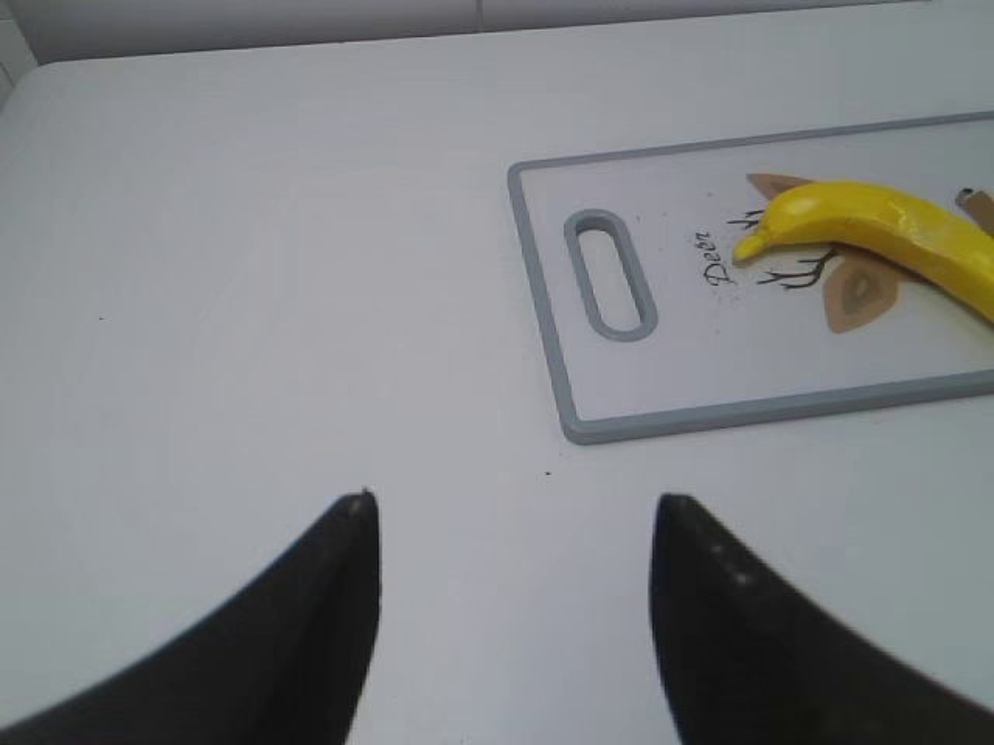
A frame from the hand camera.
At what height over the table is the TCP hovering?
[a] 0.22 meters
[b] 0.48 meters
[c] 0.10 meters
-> [a]
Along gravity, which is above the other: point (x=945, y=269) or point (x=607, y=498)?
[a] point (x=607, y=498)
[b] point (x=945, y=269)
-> [b]
